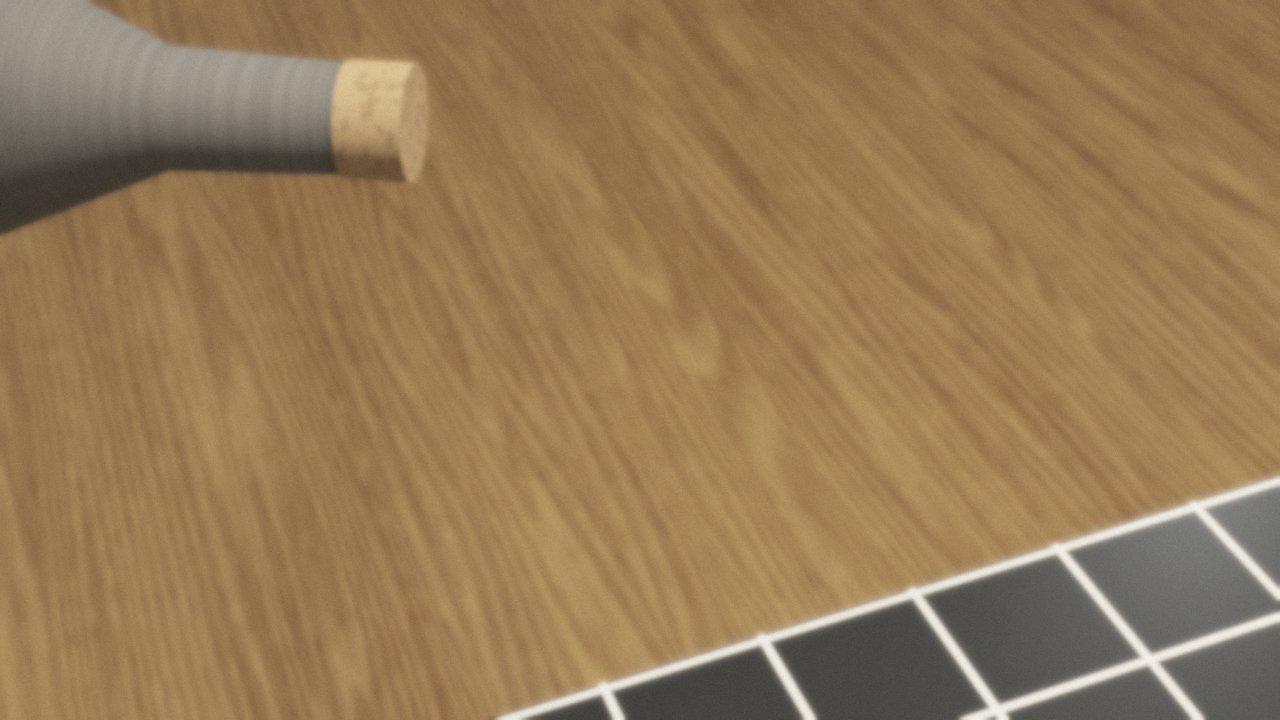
Can you tell me whether the spot at pixel 345,108 or the spot at pixel 427,29 is closer to the camera? Format: JSON
Answer:
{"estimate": "spot at pixel 345,108"}
Give the depth of the spot at pixel 811,9 relative to the camera. Measure in feet. Round it. Format: JSON
Answer:
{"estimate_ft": 10}
Distance of the spot at pixel 250,184 from the lens? Measure in feet. Round it. Format: JSON
Answer:
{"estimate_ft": 8}
Has the spot at pixel 101,554 got more than 8 ft of space between it and the camera? Format: JSON
Answer:
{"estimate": false}
